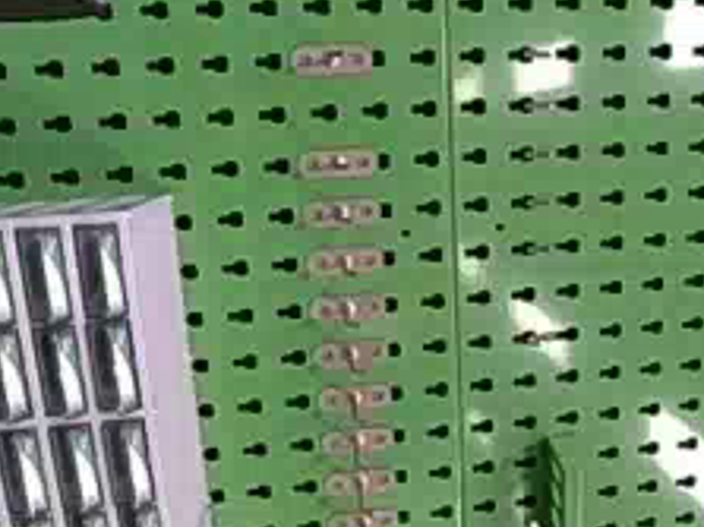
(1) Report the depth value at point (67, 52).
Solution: 657 millimetres or so.
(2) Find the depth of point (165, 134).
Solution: Roughly 673 millimetres.
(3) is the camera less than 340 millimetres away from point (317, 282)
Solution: no
